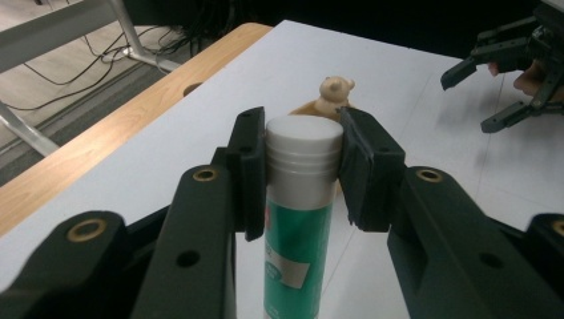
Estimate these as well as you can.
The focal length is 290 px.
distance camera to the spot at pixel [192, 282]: 1.9 in
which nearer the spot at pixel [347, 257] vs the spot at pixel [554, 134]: the spot at pixel [347, 257]
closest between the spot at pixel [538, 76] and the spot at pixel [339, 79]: the spot at pixel [339, 79]
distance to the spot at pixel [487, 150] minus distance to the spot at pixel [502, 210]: 2.0 in
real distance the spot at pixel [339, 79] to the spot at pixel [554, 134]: 11.6 in
